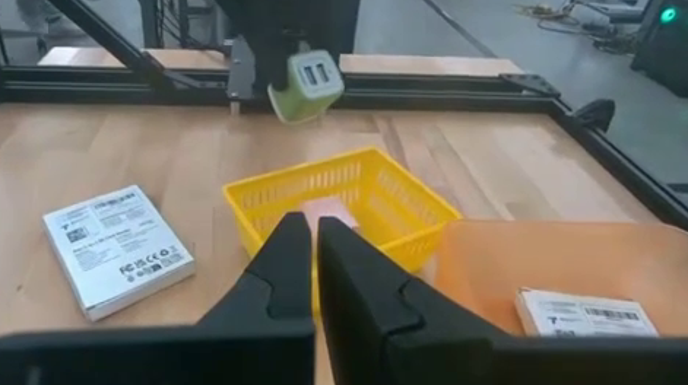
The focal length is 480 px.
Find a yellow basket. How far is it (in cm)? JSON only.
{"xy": [396, 209], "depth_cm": 41.1}
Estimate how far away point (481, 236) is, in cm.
34.3
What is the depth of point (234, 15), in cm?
28.9
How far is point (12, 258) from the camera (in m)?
0.37
